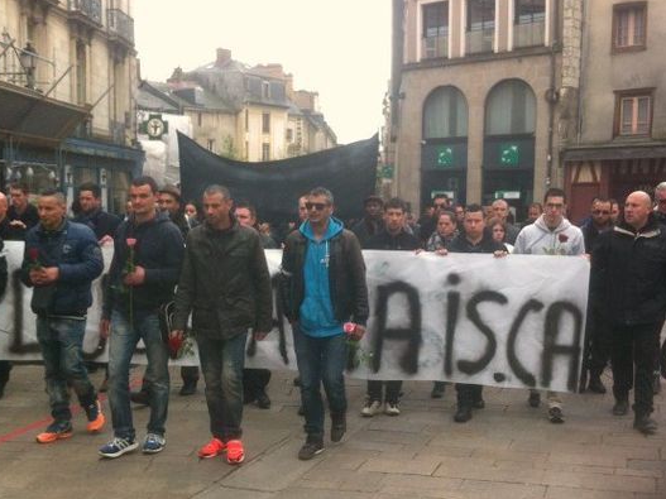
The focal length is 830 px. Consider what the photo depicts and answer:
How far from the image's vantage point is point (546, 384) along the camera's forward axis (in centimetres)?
653

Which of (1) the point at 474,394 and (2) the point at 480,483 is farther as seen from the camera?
(1) the point at 474,394

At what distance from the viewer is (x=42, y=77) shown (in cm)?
2320

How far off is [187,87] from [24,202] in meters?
72.0

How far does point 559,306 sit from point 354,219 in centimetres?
265

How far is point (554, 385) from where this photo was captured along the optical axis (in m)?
6.51

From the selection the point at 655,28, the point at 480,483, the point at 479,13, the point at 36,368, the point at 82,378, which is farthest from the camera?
the point at 479,13

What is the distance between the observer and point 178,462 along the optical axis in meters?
5.43

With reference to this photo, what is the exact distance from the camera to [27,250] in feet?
18.7

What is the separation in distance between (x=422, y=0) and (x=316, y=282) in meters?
28.3

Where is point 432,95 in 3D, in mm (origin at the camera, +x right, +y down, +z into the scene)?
(3823, -5905, 31801)

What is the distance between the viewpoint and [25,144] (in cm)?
1888

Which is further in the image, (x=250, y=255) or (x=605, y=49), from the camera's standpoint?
(x=605, y=49)

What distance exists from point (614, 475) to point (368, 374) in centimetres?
228

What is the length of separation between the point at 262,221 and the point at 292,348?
2.29m

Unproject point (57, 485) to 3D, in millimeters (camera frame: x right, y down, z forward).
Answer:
(-1667, 1430, 5004)

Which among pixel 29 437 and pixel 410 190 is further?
pixel 410 190

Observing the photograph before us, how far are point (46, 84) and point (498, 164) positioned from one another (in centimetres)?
1578

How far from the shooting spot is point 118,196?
95.3 ft

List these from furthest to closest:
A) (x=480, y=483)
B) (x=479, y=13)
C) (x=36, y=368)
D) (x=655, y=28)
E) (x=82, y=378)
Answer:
1. (x=479, y=13)
2. (x=655, y=28)
3. (x=36, y=368)
4. (x=82, y=378)
5. (x=480, y=483)

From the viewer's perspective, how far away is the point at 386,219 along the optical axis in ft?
23.3

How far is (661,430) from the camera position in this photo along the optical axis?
6143 millimetres

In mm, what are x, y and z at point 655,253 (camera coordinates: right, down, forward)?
(2367, 28, 6118)
